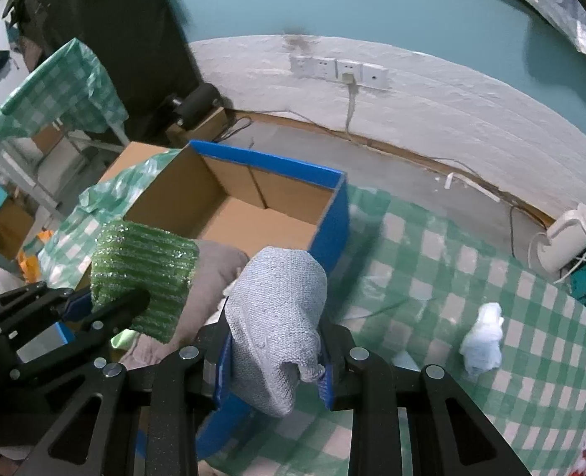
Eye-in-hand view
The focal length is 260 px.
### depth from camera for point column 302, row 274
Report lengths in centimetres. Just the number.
10.1

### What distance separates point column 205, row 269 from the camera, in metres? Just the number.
0.298

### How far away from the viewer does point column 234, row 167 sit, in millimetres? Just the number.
313

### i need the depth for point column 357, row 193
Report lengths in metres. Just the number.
0.350

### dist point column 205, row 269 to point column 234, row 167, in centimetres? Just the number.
13.3

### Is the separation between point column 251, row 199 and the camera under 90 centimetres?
Yes.

